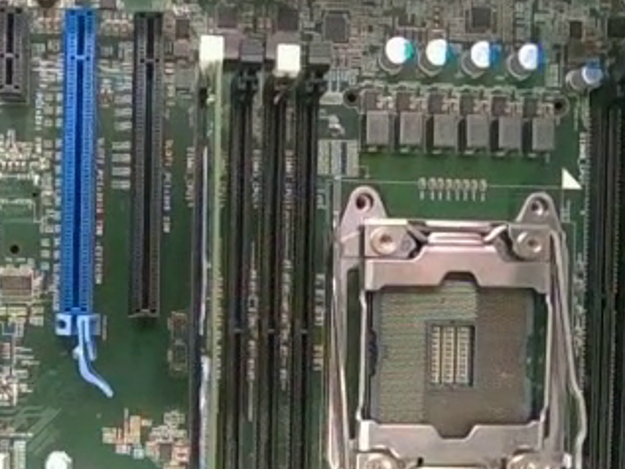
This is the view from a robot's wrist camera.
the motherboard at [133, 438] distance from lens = 9.0 in
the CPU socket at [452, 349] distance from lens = 9.8 in
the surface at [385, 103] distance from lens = 10.1 in
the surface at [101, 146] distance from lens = 9.3 in
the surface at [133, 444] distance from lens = 9.0 in
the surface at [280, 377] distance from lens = 9.3 in
